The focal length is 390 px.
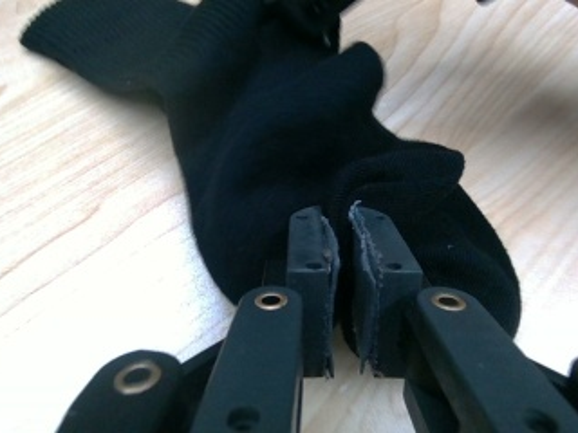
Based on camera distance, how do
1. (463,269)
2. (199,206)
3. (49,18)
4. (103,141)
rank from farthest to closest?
1. (49,18)
2. (103,141)
3. (199,206)
4. (463,269)

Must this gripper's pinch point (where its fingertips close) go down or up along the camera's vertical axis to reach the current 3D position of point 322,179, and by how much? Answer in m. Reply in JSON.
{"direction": "up", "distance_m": 0.019}

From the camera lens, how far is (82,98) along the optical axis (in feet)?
0.624

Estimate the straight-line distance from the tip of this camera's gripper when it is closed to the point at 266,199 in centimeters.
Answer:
2.3

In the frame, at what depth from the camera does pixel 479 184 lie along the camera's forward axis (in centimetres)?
16.4

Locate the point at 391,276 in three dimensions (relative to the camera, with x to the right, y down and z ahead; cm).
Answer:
(2.0, 1.2, 7.6)

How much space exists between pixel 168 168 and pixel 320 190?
7.9cm

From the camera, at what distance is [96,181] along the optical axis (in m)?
0.165

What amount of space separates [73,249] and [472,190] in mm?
160

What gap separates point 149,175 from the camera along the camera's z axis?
0.545 feet

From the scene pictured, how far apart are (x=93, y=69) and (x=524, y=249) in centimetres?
20.7

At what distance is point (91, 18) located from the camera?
0.198m

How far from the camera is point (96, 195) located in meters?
0.161

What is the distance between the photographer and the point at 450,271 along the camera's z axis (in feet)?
0.333

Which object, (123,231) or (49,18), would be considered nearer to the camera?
(123,231)

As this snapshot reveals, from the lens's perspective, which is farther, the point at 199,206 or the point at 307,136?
the point at 199,206

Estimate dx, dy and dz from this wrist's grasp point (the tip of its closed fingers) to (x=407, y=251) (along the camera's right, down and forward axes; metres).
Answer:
(0.013, 0.000, -0.030)

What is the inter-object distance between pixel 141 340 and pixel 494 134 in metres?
0.171

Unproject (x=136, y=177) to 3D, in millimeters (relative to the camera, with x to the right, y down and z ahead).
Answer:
(-64, -16, 166)

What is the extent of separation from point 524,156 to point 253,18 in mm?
134

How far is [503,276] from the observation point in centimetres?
10.0

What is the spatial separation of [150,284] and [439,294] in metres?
0.104

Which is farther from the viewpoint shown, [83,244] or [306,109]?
[83,244]

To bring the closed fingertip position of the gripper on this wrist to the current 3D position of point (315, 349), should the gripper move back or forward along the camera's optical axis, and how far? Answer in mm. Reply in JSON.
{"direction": "back", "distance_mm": 32}

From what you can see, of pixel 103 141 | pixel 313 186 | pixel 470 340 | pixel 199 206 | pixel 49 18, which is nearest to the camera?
pixel 470 340

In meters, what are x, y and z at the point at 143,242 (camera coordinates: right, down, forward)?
(-0.055, 0.010, 0.150)

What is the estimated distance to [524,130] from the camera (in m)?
0.180
